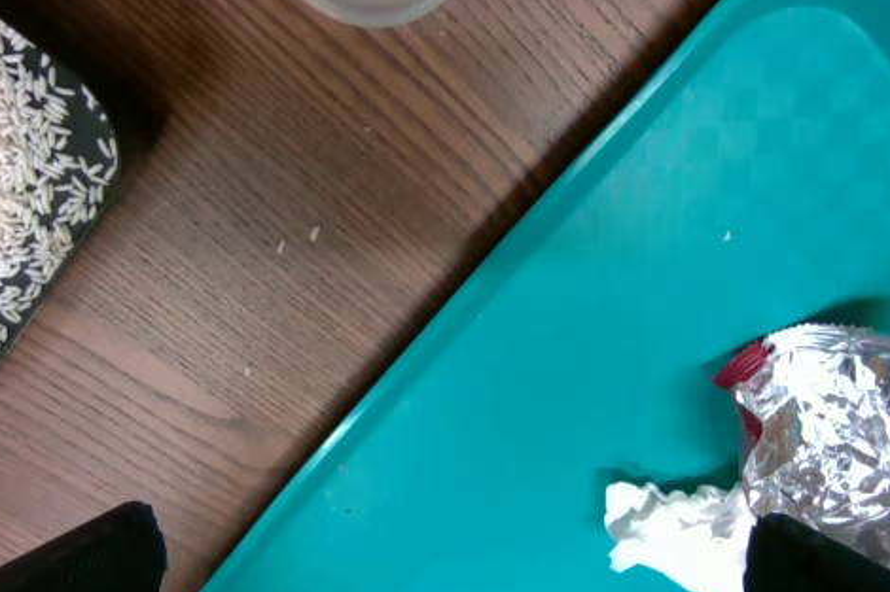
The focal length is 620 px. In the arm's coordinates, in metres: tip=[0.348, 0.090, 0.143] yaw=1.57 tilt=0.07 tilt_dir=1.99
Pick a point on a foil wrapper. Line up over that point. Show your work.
Foil wrapper: pixel (856, 400)
Where the gripper would land: (431, 243)
Offset right in the image: about 0.159 m
Offset up in the image: about -0.052 m
Image right, in the arm's axes = (cos(yaw), sin(yaw)) = (cos(1.57), sin(1.57)) = (0.001, 1.000)
Image up, in the arm's axes = (-sin(yaw), cos(yaw)) = (-1.000, 0.001)
Move = offset right * image right + offset up * image up = 0.159 * (0.001, 1.000) + (-0.052) * (-1.000, 0.001) = (0.052, 0.159) m
Target = tip + move = (0.348, 0.090) + (0.052, 0.159) = (0.400, 0.249) m
Length of the move = sqrt(0.052^2 + 0.159^2) = 0.167 m
Lined up before the move (within 0.02 m)? 0.167 >= 0.02, so no
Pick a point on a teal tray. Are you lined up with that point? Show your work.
Teal tray: pixel (777, 197)
Where the gripper would land: (431, 243)
Offset right in the image: about 0.128 m
Offset up in the image: about 0.018 m
Image right, in the arm's axes = (cos(yaw), sin(yaw)) = (cos(1.57), sin(1.57)) = (0.001, 1.000)
Image up, in the arm's axes = (-sin(yaw), cos(yaw)) = (-1.000, 0.001)
Move = offset right * image right + offset up * image up = 0.128 * (0.001, 1.000) + 0.018 * (-1.000, 0.001) = (-0.018, 0.128) m
Target = tip + move = (0.348, 0.090) + (-0.018, 0.128) = (0.330, 0.218) m
Length of the move = sqrt((-0.018)^2 + 0.128^2) = 0.129 m
Lined up (within 0.02 m)? 0.129 >= 0.02, so no
